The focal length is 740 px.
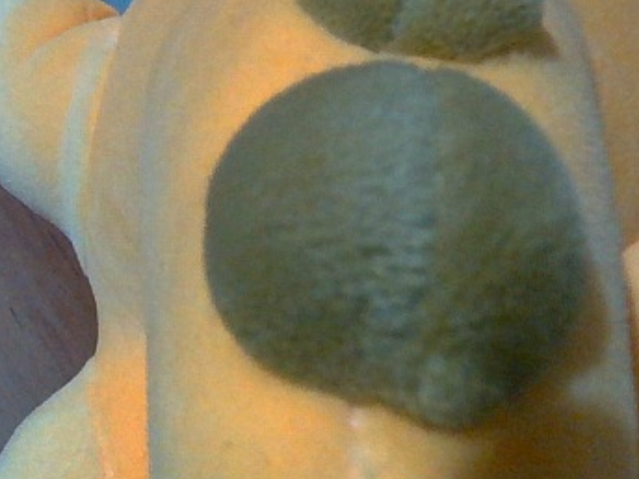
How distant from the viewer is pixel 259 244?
63mm

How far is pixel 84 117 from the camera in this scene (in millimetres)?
122

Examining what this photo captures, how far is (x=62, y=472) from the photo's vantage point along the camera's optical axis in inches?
4.26

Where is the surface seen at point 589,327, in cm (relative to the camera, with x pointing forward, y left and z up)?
(7.4, -2.6, -0.8)

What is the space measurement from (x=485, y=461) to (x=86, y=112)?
0.09 m

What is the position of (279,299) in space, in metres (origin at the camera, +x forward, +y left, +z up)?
(0.062, 0.003, -0.005)

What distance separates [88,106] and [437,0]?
0.07m

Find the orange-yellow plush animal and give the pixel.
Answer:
(400,234)

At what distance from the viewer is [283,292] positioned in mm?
62

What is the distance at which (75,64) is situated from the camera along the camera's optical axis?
0.429 feet

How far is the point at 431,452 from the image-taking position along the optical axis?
0.07 m

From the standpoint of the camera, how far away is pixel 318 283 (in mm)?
61

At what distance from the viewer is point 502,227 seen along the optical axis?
65mm
